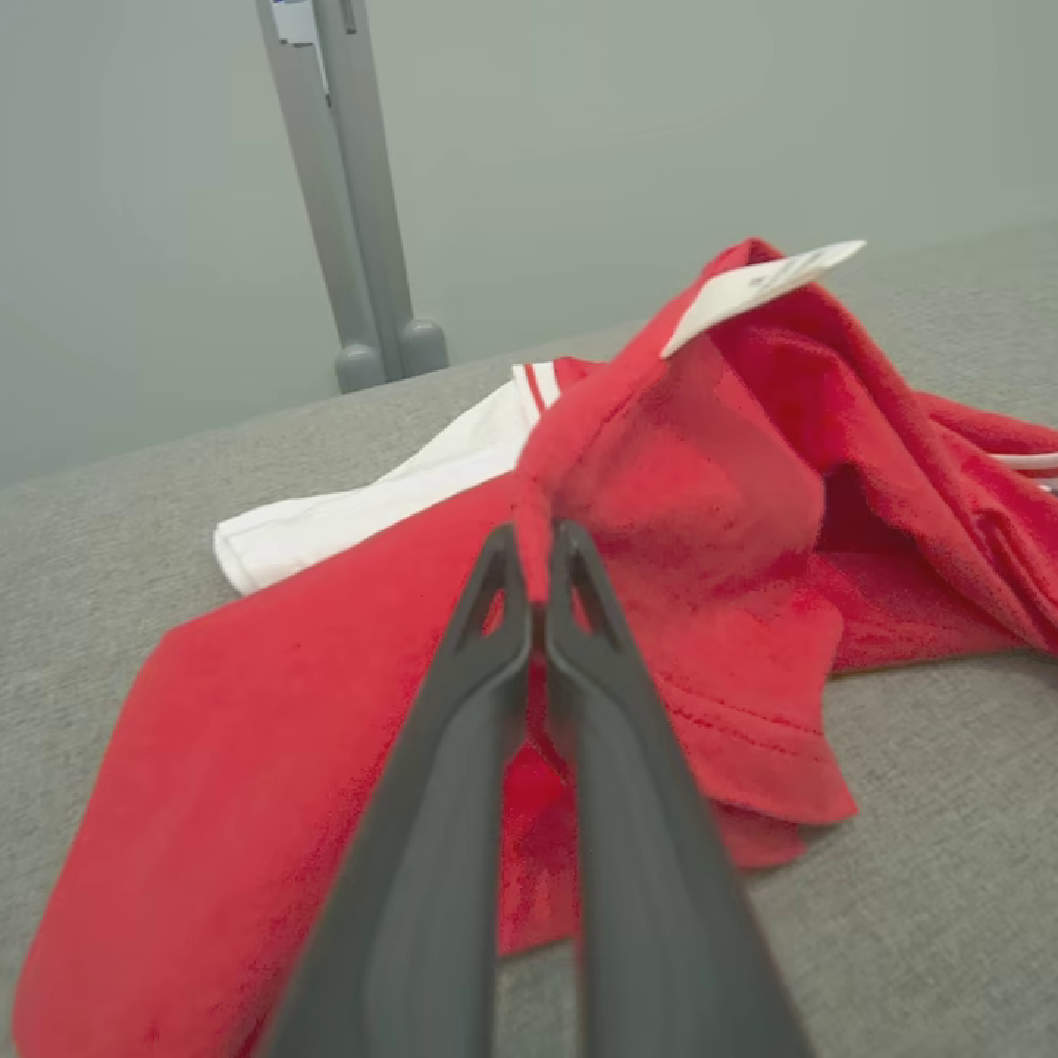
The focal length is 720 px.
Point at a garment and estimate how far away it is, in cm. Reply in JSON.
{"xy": [855, 578], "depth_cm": 19.7}
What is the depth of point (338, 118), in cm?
52.5
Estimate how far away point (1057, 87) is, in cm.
74.6
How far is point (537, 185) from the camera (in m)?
0.615
